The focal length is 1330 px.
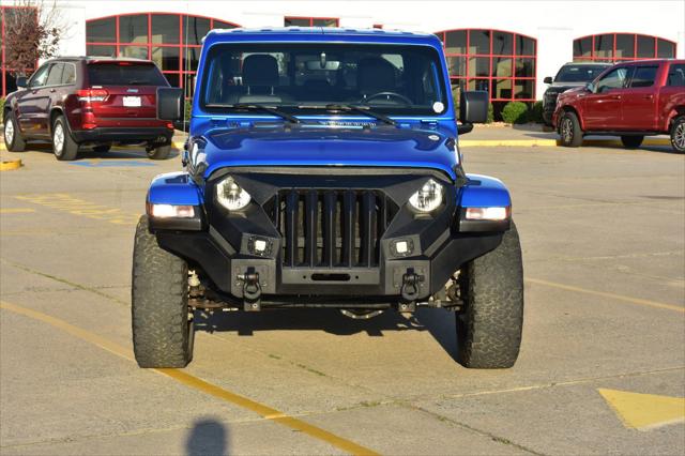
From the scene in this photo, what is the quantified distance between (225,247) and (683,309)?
4.11m

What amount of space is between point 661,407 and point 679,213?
946 cm

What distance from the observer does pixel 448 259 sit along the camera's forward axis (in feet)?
23.1

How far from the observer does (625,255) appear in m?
12.4

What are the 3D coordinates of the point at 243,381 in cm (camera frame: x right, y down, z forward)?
(-54, 85, 734)

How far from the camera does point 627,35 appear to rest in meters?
45.0

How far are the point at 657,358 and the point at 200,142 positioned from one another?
9.90 ft

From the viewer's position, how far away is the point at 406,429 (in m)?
6.37

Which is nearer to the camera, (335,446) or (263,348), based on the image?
(335,446)

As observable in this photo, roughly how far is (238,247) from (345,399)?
0.97m

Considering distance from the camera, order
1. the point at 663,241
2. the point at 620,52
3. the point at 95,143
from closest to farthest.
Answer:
1. the point at 663,241
2. the point at 95,143
3. the point at 620,52

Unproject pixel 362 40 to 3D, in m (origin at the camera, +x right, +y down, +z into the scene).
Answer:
(0.13, -1.23, 8.73)

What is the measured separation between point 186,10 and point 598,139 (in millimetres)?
13405

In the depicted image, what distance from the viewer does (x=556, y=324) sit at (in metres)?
9.06

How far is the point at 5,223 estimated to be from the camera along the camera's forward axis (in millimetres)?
14336

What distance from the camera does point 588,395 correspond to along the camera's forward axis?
7.11 m

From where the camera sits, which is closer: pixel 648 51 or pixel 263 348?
pixel 263 348

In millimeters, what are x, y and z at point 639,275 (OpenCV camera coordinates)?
(2495, 400, 11203)

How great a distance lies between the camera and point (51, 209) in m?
15.8

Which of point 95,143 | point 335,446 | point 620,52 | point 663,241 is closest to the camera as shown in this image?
point 335,446

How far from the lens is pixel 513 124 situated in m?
40.2

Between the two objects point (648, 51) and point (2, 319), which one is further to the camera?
point (648, 51)

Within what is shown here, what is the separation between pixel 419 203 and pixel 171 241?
1.32 m
